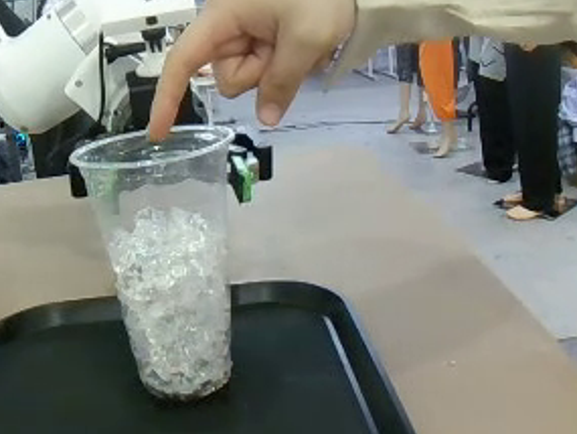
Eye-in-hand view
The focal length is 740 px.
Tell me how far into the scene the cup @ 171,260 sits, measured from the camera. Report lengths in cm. 37.4 centimetres from the camera.
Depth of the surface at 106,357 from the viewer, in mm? Approximately 449 millimetres.
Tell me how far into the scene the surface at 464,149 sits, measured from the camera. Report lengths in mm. Somewhere near 4346 millimetres.
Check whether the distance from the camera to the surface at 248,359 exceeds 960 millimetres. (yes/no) No.
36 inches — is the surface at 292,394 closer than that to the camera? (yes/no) Yes.
